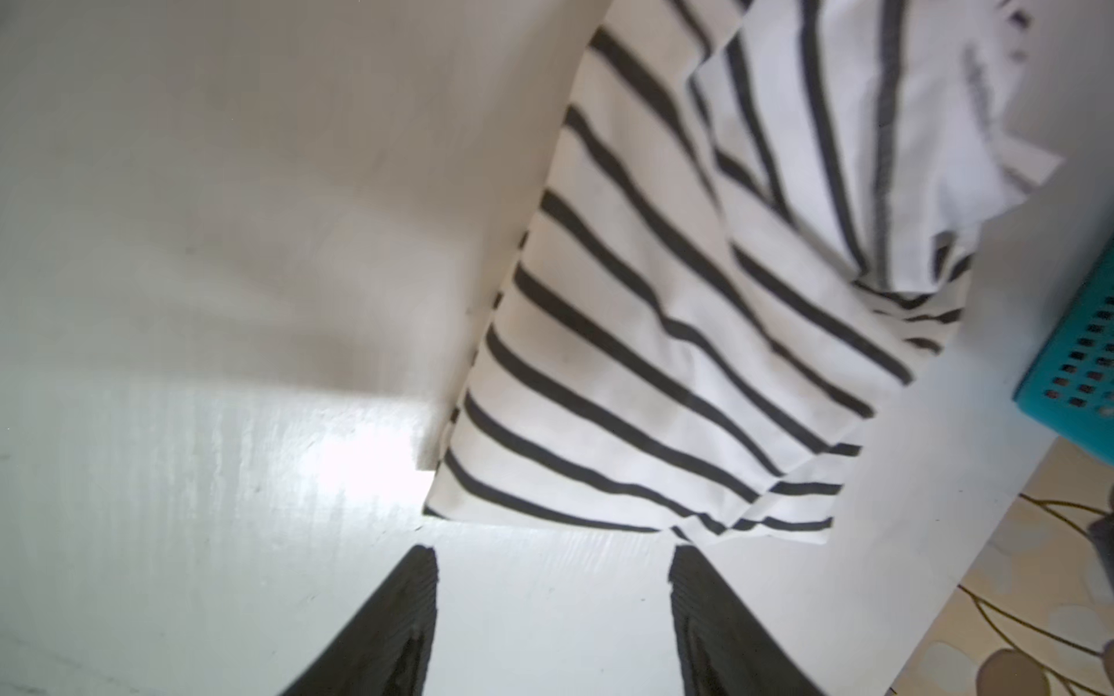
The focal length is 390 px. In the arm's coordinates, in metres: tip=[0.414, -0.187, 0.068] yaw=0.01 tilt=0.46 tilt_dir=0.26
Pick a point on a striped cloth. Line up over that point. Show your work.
Striped cloth: at (787, 160)
Where the gripper would land: (505, 485)
Gap right in the picture ≈ 0.096 m
Gap up in the picture ≈ 0.090 m
Picture right, in the arm's axes = (cos(yaw), sin(yaw)) = (cos(0.01), sin(0.01)) = (1.000, 0.010)
Picture up, in the arm's axes = (-sin(yaw), cos(yaw)) = (-0.010, 1.000)
Move = gap right * picture right + gap up * picture up = 0.096 * (1.000, 0.010) + 0.090 * (-0.010, 1.000) = (0.095, 0.091) m
Target = tip + move = (0.414, -0.187) + (0.095, 0.091) = (0.509, -0.096) m
Length of the move = sqrt(0.095^2 + 0.091^2) = 0.132 m
Already lined up (within 0.02 m)? 0.132 >= 0.02, so no
